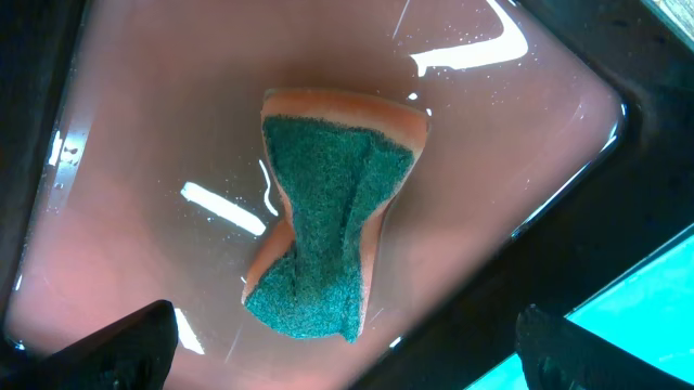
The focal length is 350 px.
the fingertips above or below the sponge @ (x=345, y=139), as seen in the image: below
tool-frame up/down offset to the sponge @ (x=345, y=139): 4.2 cm up
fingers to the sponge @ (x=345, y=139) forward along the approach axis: 2.8 cm
